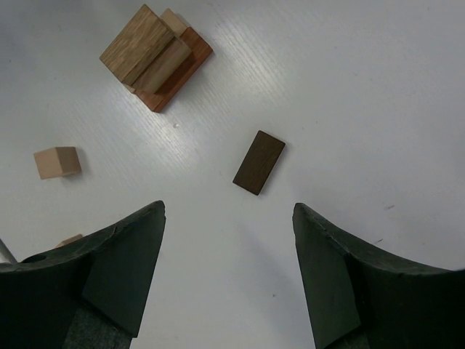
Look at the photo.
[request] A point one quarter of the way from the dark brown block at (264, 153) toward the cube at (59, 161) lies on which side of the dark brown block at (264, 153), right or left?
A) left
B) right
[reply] A
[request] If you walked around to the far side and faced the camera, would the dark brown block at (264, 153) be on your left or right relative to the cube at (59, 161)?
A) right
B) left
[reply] B
